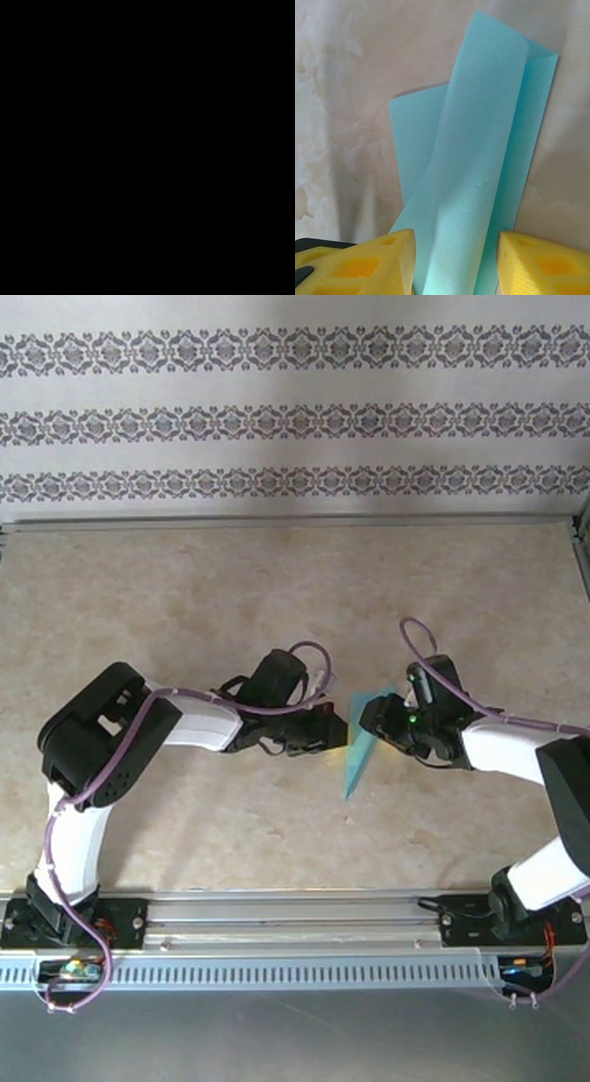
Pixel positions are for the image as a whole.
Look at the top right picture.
| fingertip-to-paper near (476,166) lateral offset (millimeters; use signs: + is right) | +6 |
| camera range to the paper near (476,166) (millimeters) | 84 |
| tool-frame up/down offset to the paper near (476,166) (millimeters; count up as positive) | +31 |
